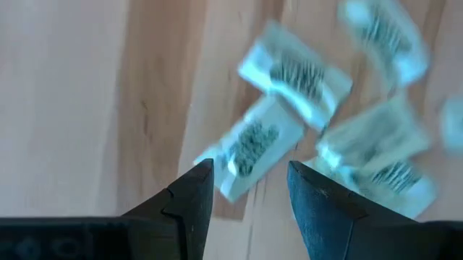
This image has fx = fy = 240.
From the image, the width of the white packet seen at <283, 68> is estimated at 3.3 centimetres.
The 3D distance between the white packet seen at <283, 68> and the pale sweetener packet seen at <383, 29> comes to 6.4 centimetres.
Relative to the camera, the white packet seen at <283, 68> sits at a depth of 13.8 centimetres.
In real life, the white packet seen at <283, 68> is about 6.2 centimetres long.
